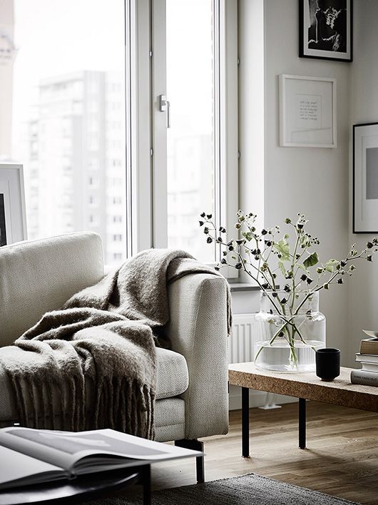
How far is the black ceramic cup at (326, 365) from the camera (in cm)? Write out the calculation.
Endpoints: (327, 348), (327, 381)
True size ≈ 12.0 cm
Size in the image = 381 − 348 = 33 px
Focal length ≈ 820 px
Distance from the camera = focal length × true size ÷ size in the image = 820 × 12.0 ÷ 33 = 298.2 cm
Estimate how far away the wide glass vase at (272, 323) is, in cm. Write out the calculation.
Endpoints: (313, 295), (313, 371)
True size ≈ 29.3 cm
Size in the image = 371 − 295 = 76 px
Distance from the camera = focal length × true size ÷ size in the image = 820 × 29.3 ÷ 76 = 316.1 cm
